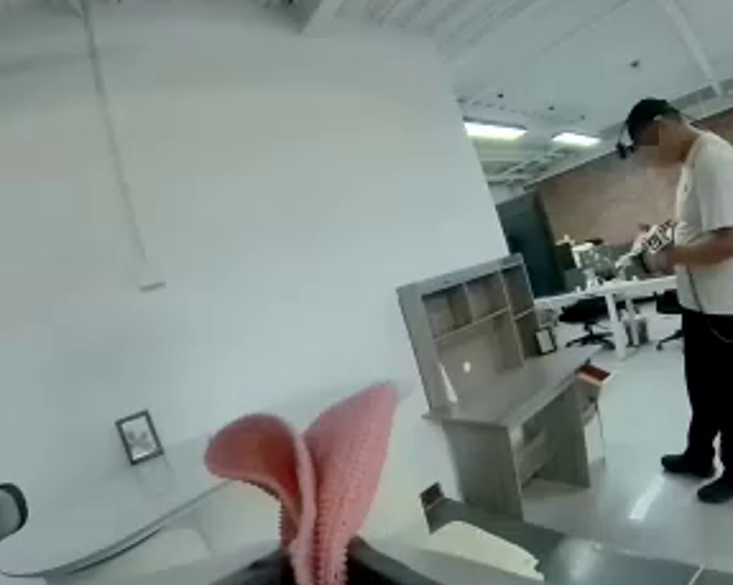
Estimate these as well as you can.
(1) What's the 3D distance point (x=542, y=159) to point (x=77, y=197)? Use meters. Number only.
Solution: 6.03
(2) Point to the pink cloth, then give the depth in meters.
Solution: (x=315, y=560), 0.09 meters
